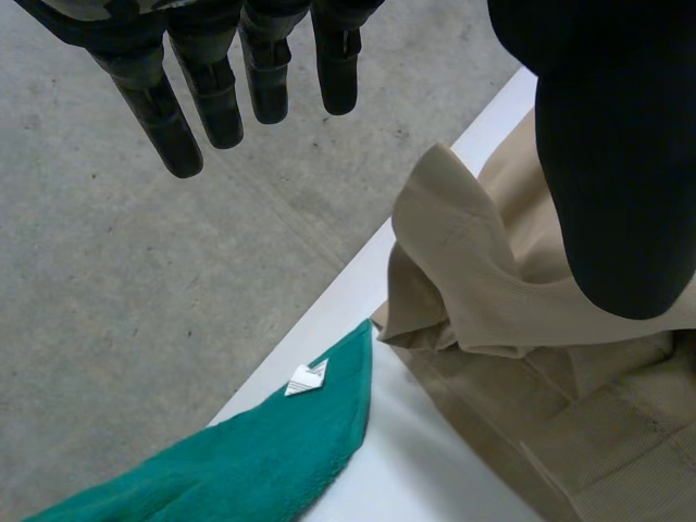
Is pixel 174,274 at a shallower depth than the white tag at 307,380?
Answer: no
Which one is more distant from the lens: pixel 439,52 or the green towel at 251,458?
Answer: pixel 439,52
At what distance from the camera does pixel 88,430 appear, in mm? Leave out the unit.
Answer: 528
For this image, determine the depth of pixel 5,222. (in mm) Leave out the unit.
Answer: 494
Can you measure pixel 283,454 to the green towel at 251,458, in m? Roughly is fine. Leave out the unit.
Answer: 0.03
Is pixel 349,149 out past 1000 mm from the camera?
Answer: no
